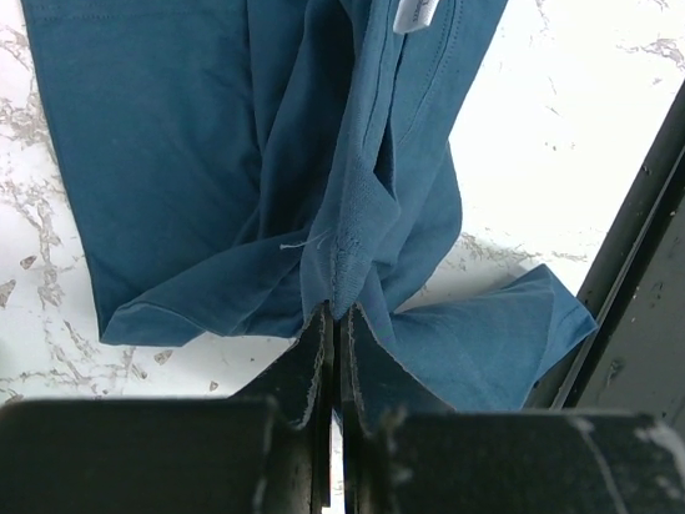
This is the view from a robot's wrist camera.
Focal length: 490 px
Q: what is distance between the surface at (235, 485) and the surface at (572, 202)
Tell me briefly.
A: roughly 32.1 centimeters
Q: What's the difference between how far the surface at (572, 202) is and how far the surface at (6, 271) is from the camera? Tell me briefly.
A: 4.2 centimeters.
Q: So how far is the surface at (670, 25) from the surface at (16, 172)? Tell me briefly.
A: Approximately 40.5 centimeters.
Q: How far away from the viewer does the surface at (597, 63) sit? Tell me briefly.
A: 30.4 centimeters from the camera.
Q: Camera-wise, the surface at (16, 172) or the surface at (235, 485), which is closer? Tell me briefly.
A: It's the surface at (235, 485).
